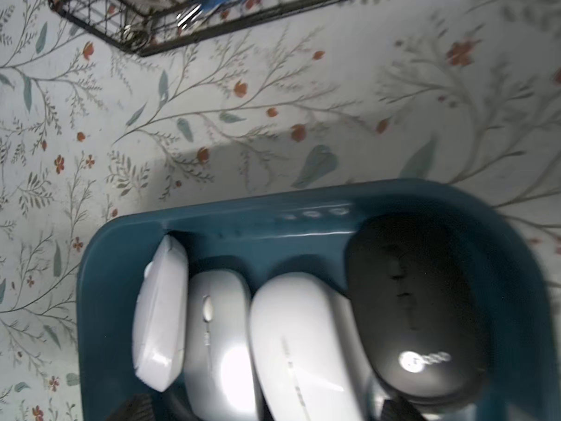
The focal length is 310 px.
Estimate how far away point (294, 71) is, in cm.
21.4
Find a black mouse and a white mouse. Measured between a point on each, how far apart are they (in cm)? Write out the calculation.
Black mouse: pixel (414, 314), depth ≈ 16.0 cm
White mouse: pixel (306, 367), depth ≈ 17.7 cm
Offset across the image ≈ 6.2 cm
Depth offset = 17.7 − 16.0 = 1.7 cm
Total distance = √(offset across the image² + depth offset²) = √(6.2² + 1.7²) = 6.4 cm
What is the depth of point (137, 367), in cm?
20.2
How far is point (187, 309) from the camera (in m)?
0.23
